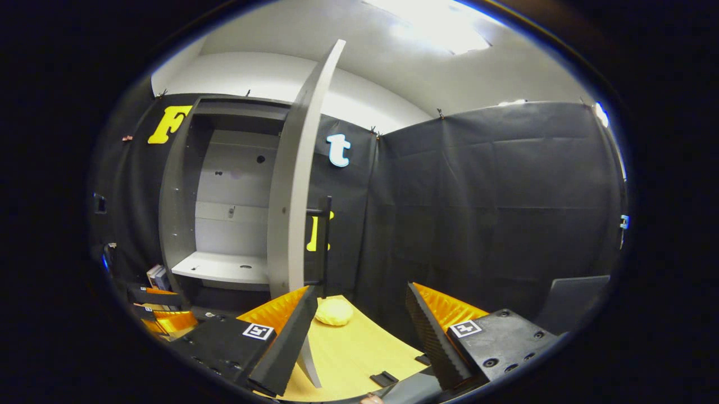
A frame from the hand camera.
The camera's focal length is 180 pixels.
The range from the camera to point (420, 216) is 97 cm.
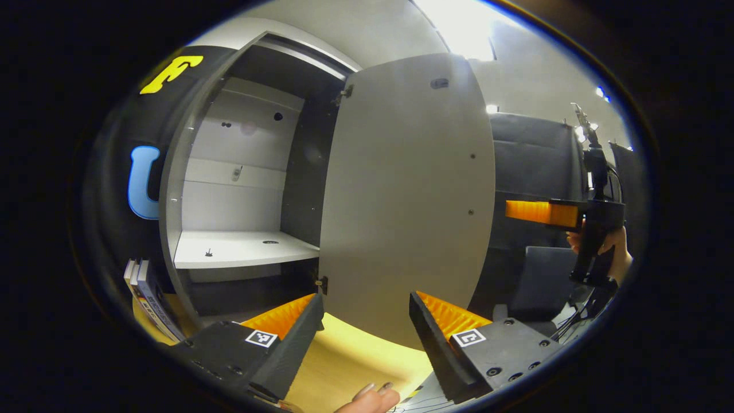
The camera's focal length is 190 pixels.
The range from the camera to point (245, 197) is 52 cm.
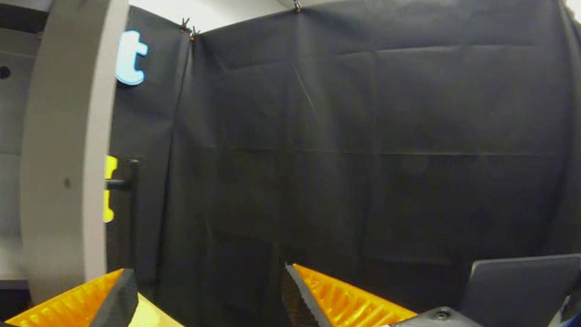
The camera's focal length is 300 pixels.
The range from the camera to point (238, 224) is 106 cm.
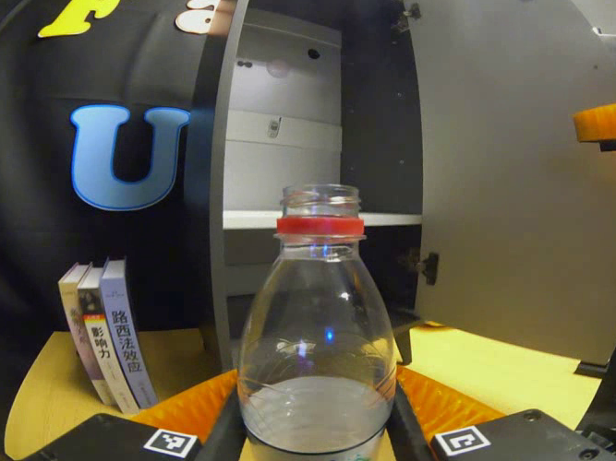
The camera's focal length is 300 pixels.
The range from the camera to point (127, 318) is 33 cm.
